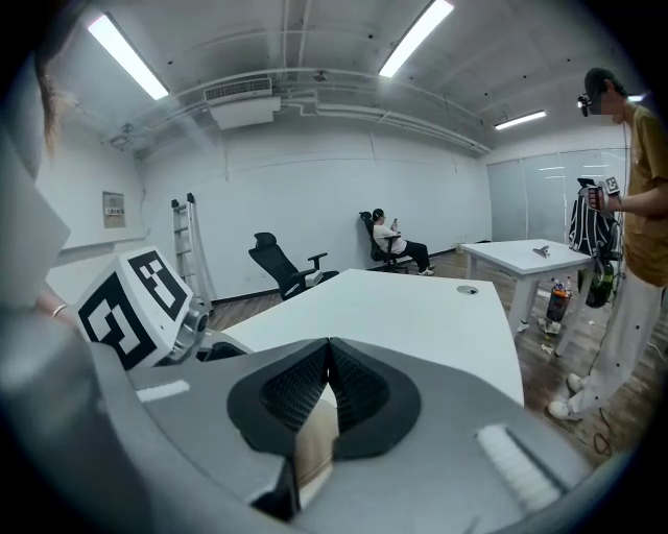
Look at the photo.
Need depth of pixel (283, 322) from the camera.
395 mm, roughly.
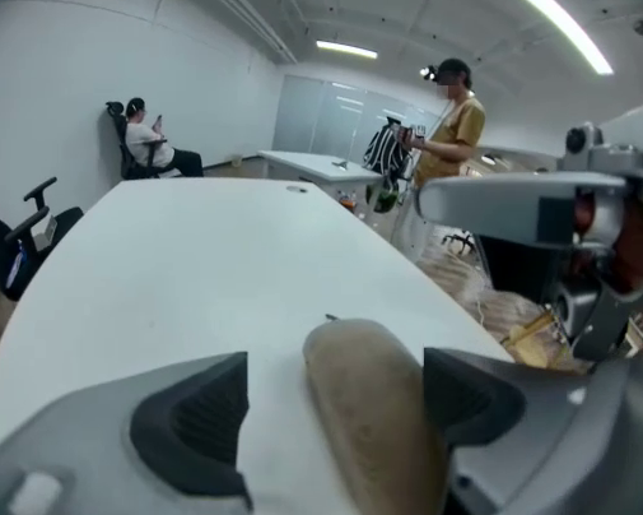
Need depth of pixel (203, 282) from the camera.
202 mm, roughly.
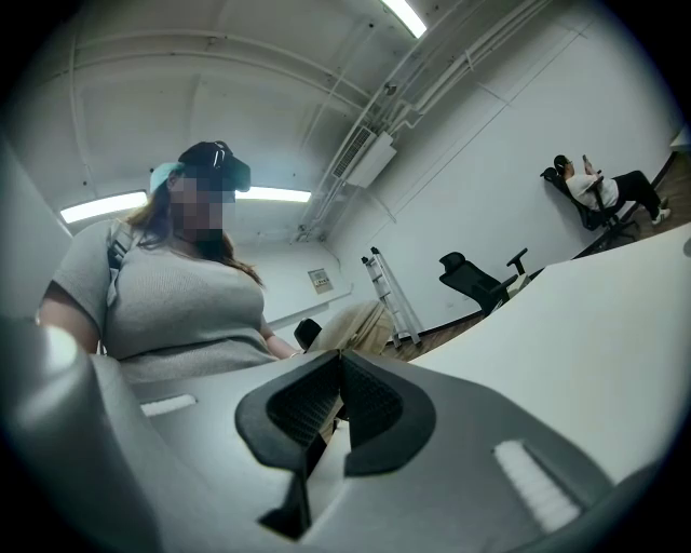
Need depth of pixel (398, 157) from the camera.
2312 mm, roughly.
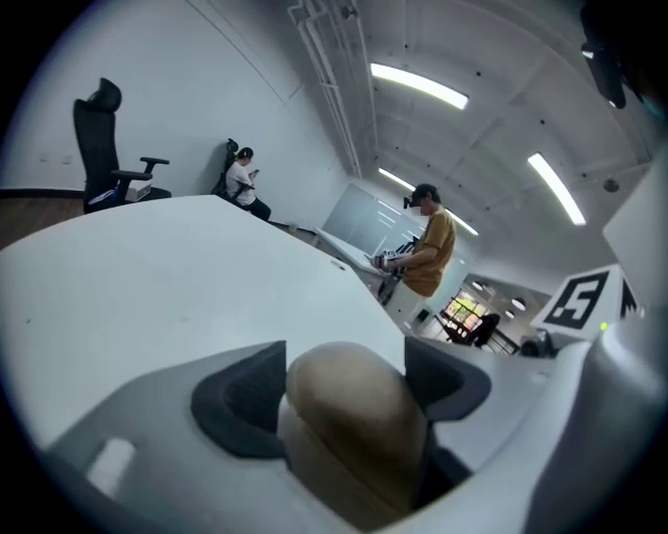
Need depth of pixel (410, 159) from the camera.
3805 mm, roughly.
